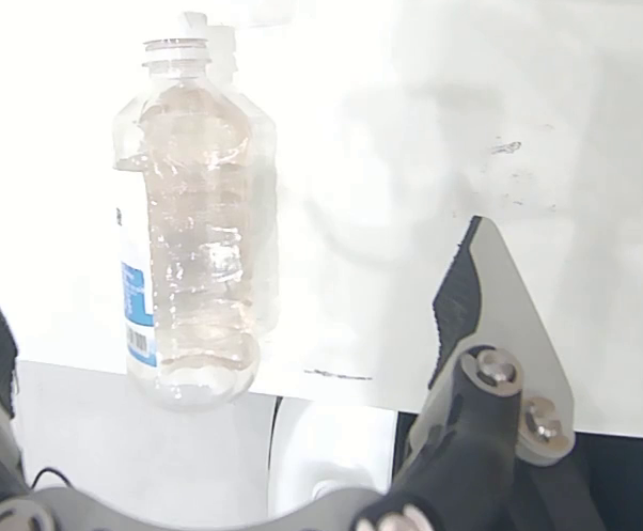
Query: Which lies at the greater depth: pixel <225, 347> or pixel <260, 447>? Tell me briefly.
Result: Pixel <260, 447>, I'd say.
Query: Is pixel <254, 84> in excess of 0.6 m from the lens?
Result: Nope
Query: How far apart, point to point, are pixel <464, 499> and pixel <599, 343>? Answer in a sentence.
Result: It's about 0.247 m.
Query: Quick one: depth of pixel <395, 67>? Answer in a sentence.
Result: Pixel <395, 67> sits about 0.244 m away.
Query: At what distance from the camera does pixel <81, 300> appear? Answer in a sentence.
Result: The depth is 0.287 m.
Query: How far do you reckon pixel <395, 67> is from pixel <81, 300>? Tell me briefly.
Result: Just about 0.216 m.
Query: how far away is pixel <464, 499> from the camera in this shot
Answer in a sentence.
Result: Pixel <464, 499> sits about 0.076 m away.
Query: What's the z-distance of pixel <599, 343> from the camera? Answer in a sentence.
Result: That's 0.292 m.
